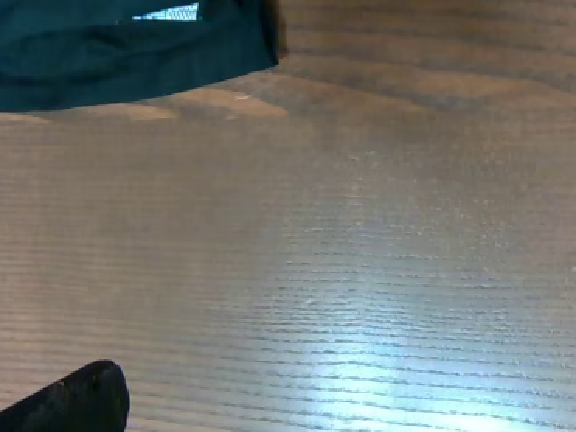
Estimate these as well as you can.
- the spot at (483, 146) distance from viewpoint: 10 in.
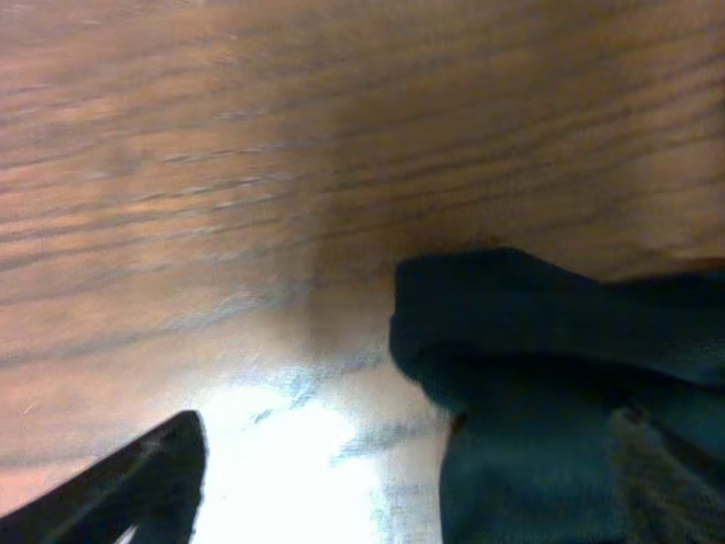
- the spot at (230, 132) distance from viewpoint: 6 in.
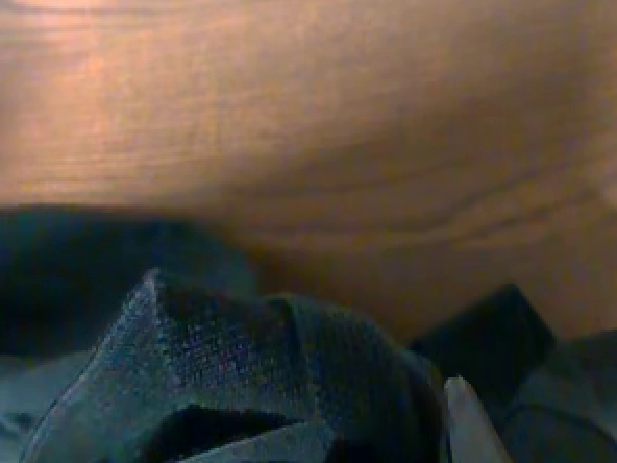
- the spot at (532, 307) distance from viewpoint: 16 in.
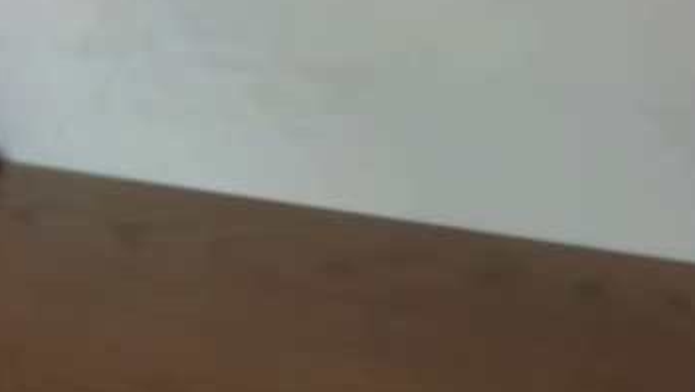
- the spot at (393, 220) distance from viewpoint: 26 in.
